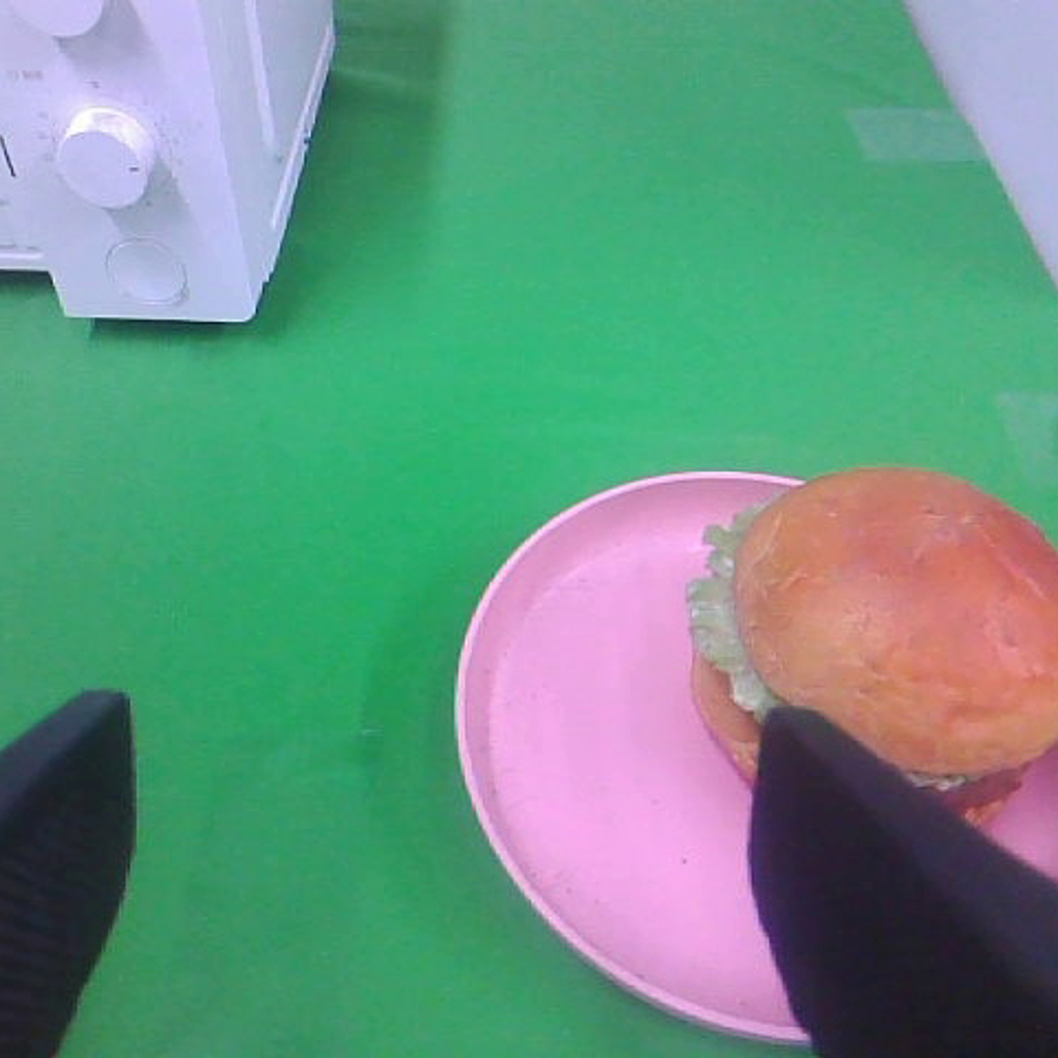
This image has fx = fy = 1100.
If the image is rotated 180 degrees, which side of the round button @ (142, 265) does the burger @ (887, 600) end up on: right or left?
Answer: Left.
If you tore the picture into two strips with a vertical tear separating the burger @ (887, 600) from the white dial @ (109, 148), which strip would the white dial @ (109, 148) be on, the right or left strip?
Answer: Left.
